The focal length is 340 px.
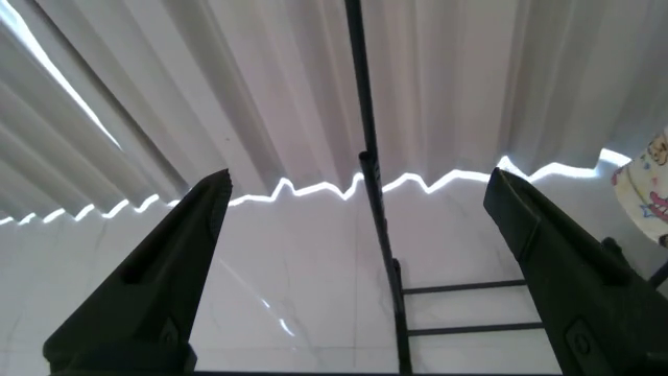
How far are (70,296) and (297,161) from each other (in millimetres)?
1128

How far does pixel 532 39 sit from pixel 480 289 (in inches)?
31.23

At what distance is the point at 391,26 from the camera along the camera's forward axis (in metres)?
0.96

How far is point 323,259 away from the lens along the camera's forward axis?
1300mm

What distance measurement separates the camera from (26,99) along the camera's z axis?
3.864 feet

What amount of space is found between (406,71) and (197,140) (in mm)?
798

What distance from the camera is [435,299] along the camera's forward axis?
1133 mm

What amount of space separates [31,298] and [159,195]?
2.212 ft

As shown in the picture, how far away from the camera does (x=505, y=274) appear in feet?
3.73

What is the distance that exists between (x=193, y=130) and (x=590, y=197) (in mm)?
1485

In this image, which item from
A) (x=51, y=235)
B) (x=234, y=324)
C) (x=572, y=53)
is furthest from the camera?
(x=51, y=235)

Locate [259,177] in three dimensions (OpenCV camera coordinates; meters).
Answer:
(-0.293, -0.052, 1.404)

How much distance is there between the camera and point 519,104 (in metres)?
1.17

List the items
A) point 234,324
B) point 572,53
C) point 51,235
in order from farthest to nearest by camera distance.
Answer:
point 51,235
point 234,324
point 572,53

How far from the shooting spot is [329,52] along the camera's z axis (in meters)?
1.02

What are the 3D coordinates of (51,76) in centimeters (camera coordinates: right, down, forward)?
(-92.1, -37.4, 111.0)

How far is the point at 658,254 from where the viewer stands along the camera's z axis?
1.07 m

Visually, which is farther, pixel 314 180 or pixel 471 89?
pixel 314 180

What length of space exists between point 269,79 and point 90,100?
2.127ft

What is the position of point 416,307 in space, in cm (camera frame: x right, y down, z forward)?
(28.9, 39.4, 113.0)

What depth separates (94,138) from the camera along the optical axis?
1.34 meters

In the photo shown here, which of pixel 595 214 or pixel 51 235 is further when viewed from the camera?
pixel 51 235

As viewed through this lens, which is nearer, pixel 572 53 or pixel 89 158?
pixel 572 53
